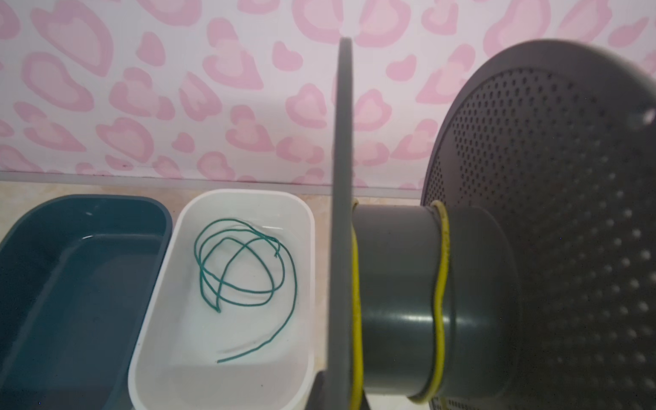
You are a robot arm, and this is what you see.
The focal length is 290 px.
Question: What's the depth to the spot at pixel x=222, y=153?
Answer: 45.9 cm

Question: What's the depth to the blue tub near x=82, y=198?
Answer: 35.2 cm

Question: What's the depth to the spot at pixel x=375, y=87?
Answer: 39.0 cm

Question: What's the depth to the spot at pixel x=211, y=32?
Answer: 34.0 cm

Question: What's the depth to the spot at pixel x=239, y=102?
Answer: 40.2 cm

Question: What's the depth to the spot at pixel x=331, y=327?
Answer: 6.2 cm

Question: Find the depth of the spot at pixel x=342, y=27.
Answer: 34.1 cm

